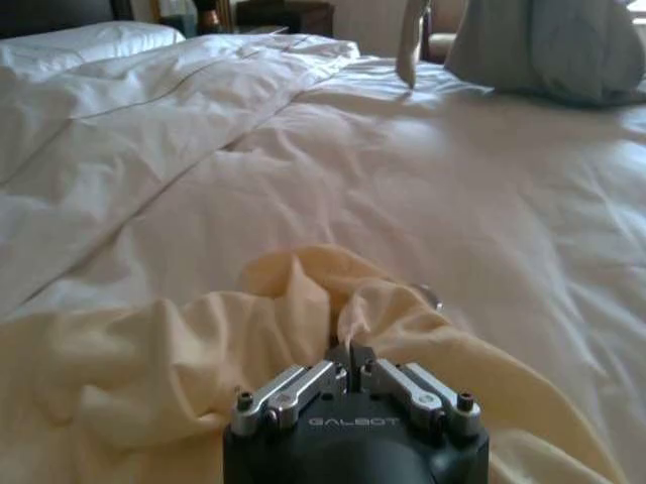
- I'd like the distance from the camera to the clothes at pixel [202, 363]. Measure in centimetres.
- Roughly 21.7 centimetres.
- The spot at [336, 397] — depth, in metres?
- 0.142 metres.
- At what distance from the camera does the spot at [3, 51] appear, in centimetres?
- It's roughly 89.6 centimetres from the lens.
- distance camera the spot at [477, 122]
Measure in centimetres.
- The camera is 72.6 centimetres from the spot at [477, 122].
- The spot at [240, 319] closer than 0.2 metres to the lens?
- no
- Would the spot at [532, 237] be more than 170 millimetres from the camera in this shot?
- yes
